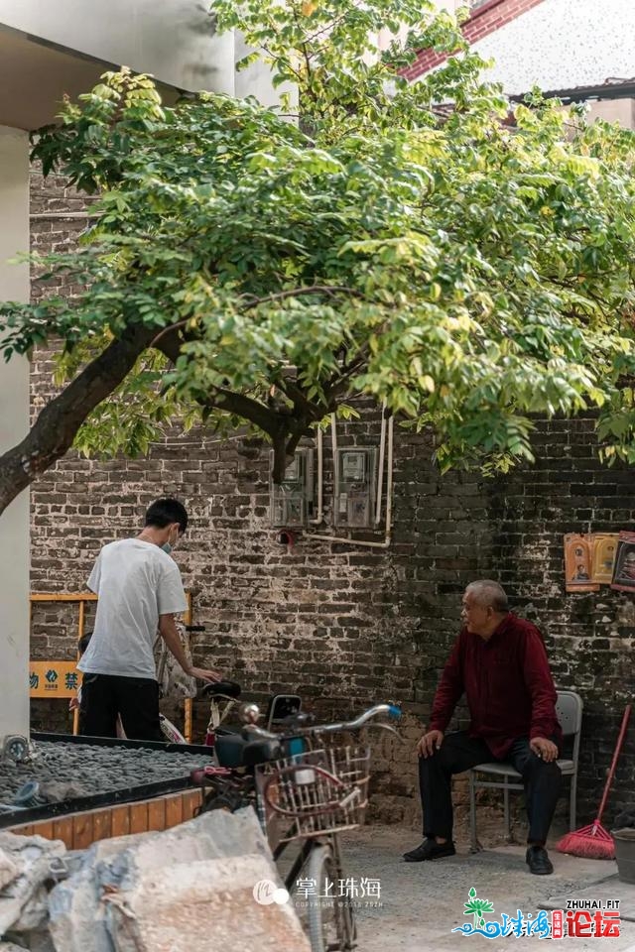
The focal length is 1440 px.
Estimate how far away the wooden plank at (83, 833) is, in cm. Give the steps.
Edges: (84, 813), (83, 848)
Actual size ≈ 14.6 cm
Apparent size = √((84 - 83)² + (848 - 813)²) = 35 px
Distance = focal length × actual size / apparent size = 1440 × 14.6 / 35 = 600.7 cm
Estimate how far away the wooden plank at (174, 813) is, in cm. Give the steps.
Edges: (175, 794), (173, 826)
Actual size ≈ 14.0 cm
Apparent size = √((175 - 173)² + (826 - 794)²) = 32 px
Distance = focal length × actual size / apparent size = 1440 × 14.0 / 32 = 630.0 cm
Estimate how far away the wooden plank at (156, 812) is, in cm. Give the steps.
Edges: (157, 799), (158, 830)
Actual size ≈ 13.7 cm
Apparent size = √((158 - 157)² + (830 - 799)²) = 31 px
Distance = focal length × actual size / apparent size = 1440 × 13.7 / 31 = 636.4 cm
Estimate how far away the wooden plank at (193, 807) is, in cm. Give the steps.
Edges: (192, 790), (192, 818)
Actual size ≈ 12.7 cm
Apparent size = 818 - 790 = 28 px
Distance = focal length × actual size / apparent size = 1440 × 12.7 / 28 = 653.1 cm
